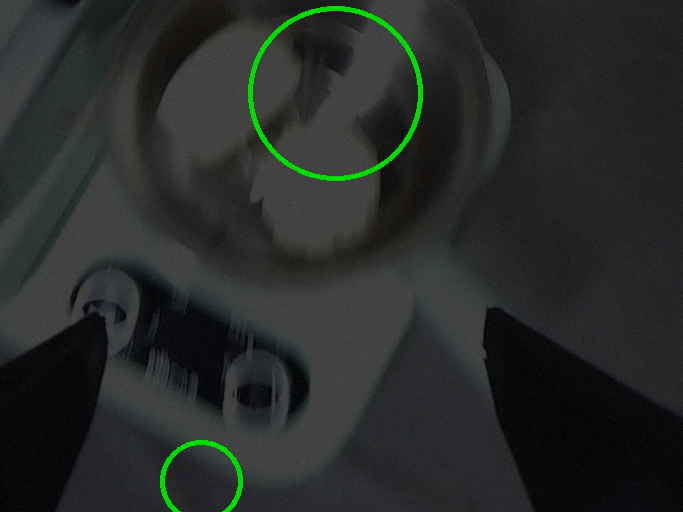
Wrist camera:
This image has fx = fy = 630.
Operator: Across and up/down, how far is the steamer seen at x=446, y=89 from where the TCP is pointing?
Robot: right 6.0 centimetres, up 1.3 centimetres
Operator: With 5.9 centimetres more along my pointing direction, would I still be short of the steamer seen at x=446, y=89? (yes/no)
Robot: yes
